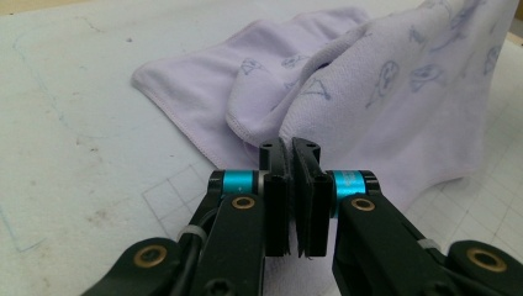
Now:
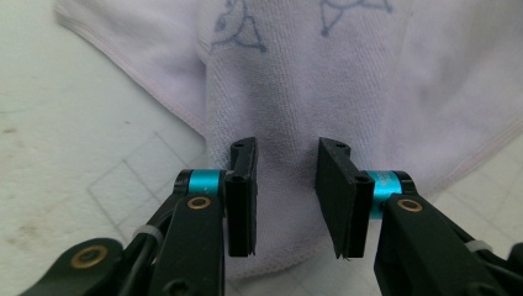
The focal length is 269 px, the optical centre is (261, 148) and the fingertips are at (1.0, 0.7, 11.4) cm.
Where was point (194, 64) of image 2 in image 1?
[221, 126]
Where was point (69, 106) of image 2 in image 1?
[134, 140]
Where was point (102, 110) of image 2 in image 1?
[156, 145]
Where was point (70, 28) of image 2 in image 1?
[141, 90]
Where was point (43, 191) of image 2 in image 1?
[113, 191]
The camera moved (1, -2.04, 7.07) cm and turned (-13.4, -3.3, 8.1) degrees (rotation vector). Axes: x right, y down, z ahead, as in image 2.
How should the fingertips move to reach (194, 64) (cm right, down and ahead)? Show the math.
Same point in image 1: (221, 126)
Lens distortion: small
Without the rotation = (221, 126) rotated by (13.4, 3.3, -8.1) degrees = (228, 66)
Disparity in x = 228 - 194 = 34 px
Pixels from centre = 228 - 261 = -33 px
Depth = (focal length * move right - pixels from centre * move ahead) / disparity = (269 * 1 - (-33) * 7.07) / 34 = (269 - (-233.31)) / 34 = 502.31 / 34 = 14.8 cm
Right of the camera = (x - centre x) * depth / focal length = (194 - 261) * 14.8 / 269 = -3.7 cm
Down from the camera = (y - centre y) * depth / focal length = (64 - 148) * 14.8 / 269 = -4.6 cm
Offset = (right, down, depth) - fingertips = (-3.7, -4.6, 14.8) - (1.0, 0.7, 11.4) = (-4.7, -5.3, 3.4) cm
Between the fingers? no
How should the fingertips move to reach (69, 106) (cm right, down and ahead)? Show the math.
Same point in image 1: (134, 140)
Lens distortion: small
Without the rotation = (134, 140) rotated by (13.4, 3.3, -8.1) degrees = (145, 94)
Disparity in x = 145 - 69 = 76 px
Pixels from centre = 145 - 261 = -116 px
Depth = (focal length * move right - pixels from centre * move ahead) / disparity = (269 * 1 - (-116) * 7.07) / 76 = (269 - (-820.12)) / 76 = 1089.12 / 76 = 14.3 cm
Right of the camera = (x - centre x) * depth / focal length = (69 - 261) * 14.3 / 269 = -10.2 cm
Down from the camera = (y - centre y) * depth / focal length = (106 - 148) * 14.3 / 269 = -2.2 cm
Offset = (right, down, depth) - fingertips = (-10.2, -2.2, 14.3) - (1.0, 0.7, 11.4) = (-11.2, -2.9, 2.9) cm
Between the fingers? no
